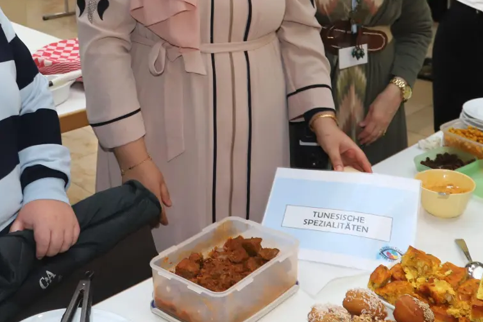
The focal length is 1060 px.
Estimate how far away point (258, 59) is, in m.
2.340
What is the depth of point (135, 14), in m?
2.255
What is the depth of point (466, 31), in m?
3.234
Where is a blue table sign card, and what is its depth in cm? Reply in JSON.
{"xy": [344, 215], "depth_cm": 199.6}
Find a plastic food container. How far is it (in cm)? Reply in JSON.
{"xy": [471, 143], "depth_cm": 228.0}
